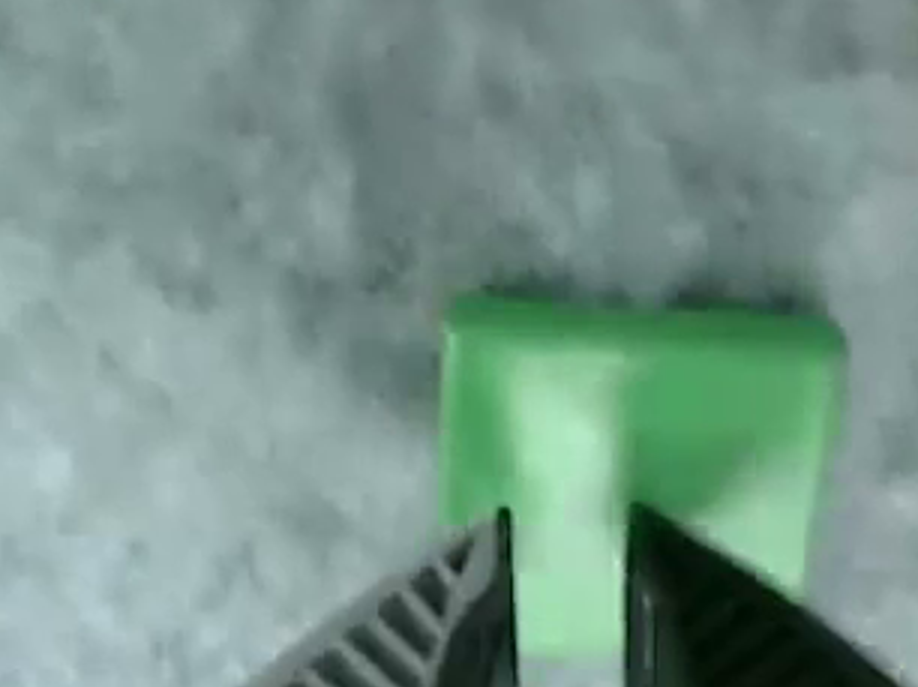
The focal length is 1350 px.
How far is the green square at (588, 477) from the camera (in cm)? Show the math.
Actual size ≈ 3.5 cm
Edges: (438, 471), (819, 488)
Size in pixels = √((819 - 438)² + (488 - 471)²) = 381 px
Depth = focal length × actual size / size in pixels = 1350 × 3.5 / 381 = 12.4 cm
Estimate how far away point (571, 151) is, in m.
0.116
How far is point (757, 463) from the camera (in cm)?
12.5
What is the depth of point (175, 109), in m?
0.111
